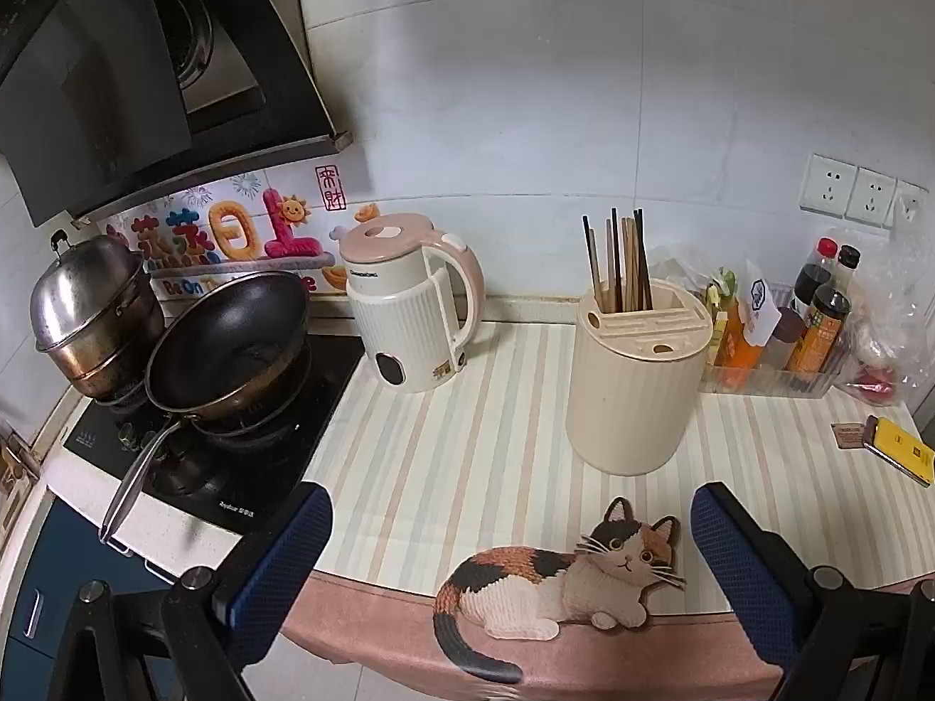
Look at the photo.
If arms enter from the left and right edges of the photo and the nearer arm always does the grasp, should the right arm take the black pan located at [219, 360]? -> no
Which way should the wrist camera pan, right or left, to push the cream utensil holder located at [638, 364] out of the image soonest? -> left
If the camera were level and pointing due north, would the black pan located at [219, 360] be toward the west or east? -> west
